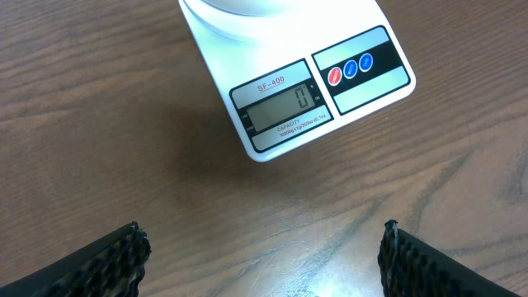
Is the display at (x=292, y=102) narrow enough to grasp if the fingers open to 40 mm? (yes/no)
yes
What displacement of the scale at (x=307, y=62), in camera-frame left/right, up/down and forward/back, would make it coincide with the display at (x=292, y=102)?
12 mm to the left, 33 mm down, 3 mm back
